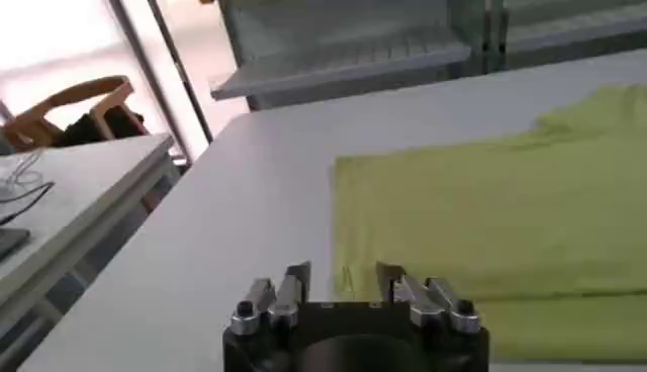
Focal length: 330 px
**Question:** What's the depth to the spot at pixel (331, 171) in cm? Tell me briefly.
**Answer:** 46.6 cm.

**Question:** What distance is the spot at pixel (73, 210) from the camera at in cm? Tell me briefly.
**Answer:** The camera is 52.7 cm from the spot at pixel (73, 210).

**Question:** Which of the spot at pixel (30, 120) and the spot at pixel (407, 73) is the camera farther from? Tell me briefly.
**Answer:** The spot at pixel (30, 120) is further.

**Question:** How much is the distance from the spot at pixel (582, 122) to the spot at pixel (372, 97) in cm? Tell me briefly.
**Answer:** ~34.6 cm

